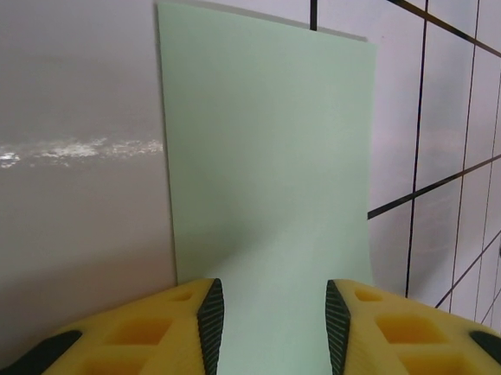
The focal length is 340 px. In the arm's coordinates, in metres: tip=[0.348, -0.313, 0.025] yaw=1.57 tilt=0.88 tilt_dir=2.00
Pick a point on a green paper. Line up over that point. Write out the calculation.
Green paper: at (267, 98)
Where the gripper would land: (235, 276)
Gap right in the picture ≈ 0.013 m
Gap up in the picture ≈ 0.054 m
Picture right, in the arm's axes = (cos(yaw), sin(yaw)) = (cos(1.57), sin(1.57)) = (0.001, 1.000)
Picture up, in the arm's axes = (-sin(yaw), cos(yaw)) = (-1.000, 0.001)
Move = gap right × picture right + gap up × picture up = 0.013 × (0.001, 1.000) + 0.054 × (-1.000, 0.001) = (-0.054, 0.013) m
New position = tip + move = (0.348, -0.313) + (-0.054, 0.013) = (0.294, -0.300) m
Distance to move = √((-0.054)² + 0.013²) = 0.056 m
Lined up before the move (within 0.02 m)? 0.056 ≥ 0.02, so no
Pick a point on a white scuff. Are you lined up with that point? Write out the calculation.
White scuff: at (66, 152)
Where the gripper would land: (235, 276)
Gap right in the picture ≈ -0.044 m
Gap up in the picture ≈ 0.041 m
Picture right, in the arm's axes = (cos(yaw), sin(yaw)) = (cos(1.57), sin(1.57)) = (0.001, 1.000)
Picture up, in the arm's axes = (-sin(yaw), cos(yaw)) = (-1.000, 0.001)
Move = gap right × picture right + gap up × picture up = -0.044 × (0.001, 1.000) + 0.041 × (-1.000, 0.001) = (-0.041, -0.044) m
New position = tip + move = (0.348, -0.313) + (-0.041, -0.044) = (0.307, -0.357) m
Distance to move = √((-0.041)² + (-0.044)²) = 0.060 m
Lined up (within 0.02 m)? 0.060 ≥ 0.02, so no
